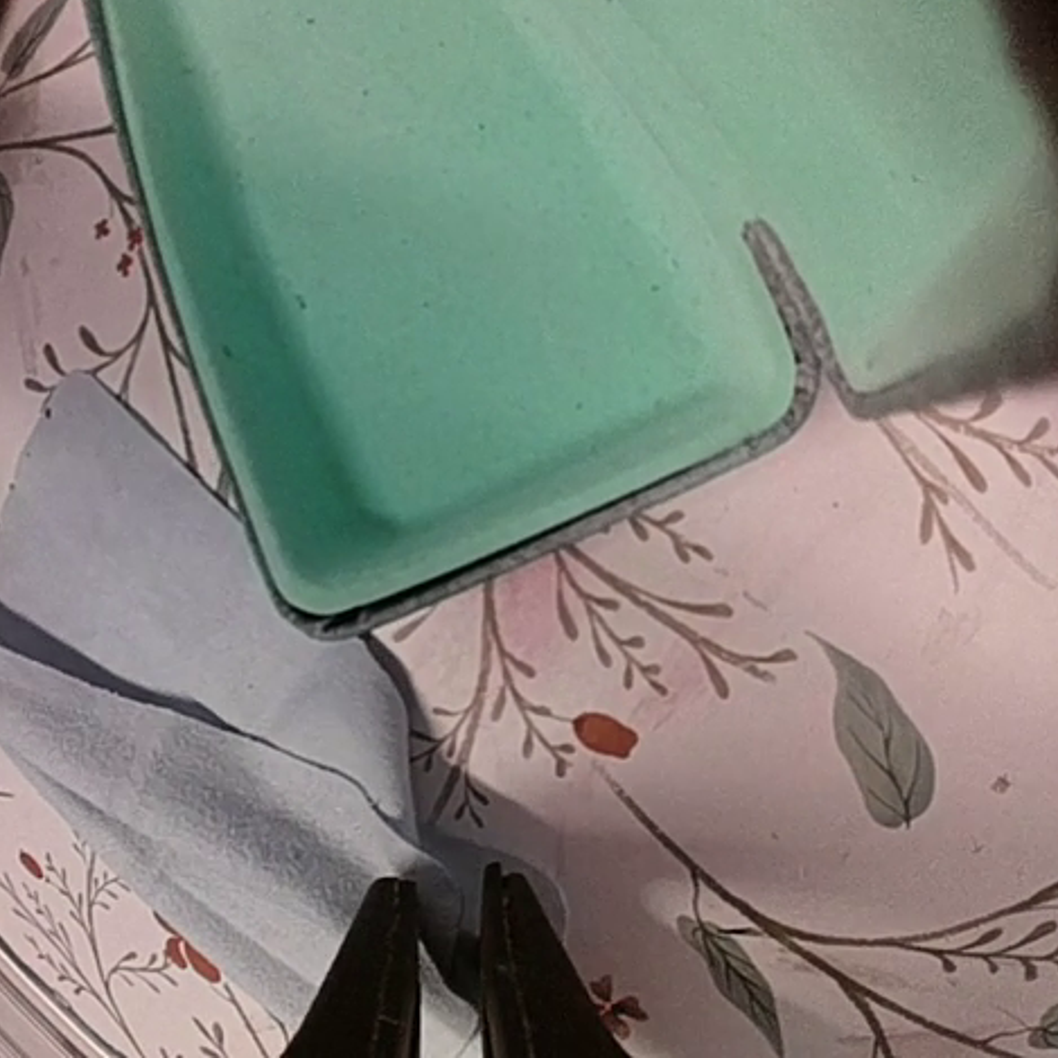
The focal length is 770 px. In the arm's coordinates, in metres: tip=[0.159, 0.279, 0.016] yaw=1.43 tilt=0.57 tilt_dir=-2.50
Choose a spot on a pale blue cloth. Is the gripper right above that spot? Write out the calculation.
Pale blue cloth: at (224, 752)
Going straight down, the gripper lands at: (467, 882)
Gap right in the image ≈ -0.041 m
Gap up in the image ≈ 0.013 m
Image right, in the arm's axes = (cos(yaw), sin(yaw)) = (cos(1.43), sin(1.43)) = (0.140, 0.990)
Image up, in the arm's axes = (-sin(yaw), cos(yaw)) = (-0.990, 0.140)
Move = gap right · image right + gap up · image up = -0.041 · (0.140, 0.990) + 0.013 · (-0.990, 0.140) = (-0.019, -0.039) m
Target = tip + move = (0.159, 0.279) + (-0.019, -0.039) = (0.140, 0.240) m
Distance to move = √((-0.019)² + (-0.039)²) = 0.043 m
Lined up (within 0.02 m)? 0.043 ≥ 0.02, so no
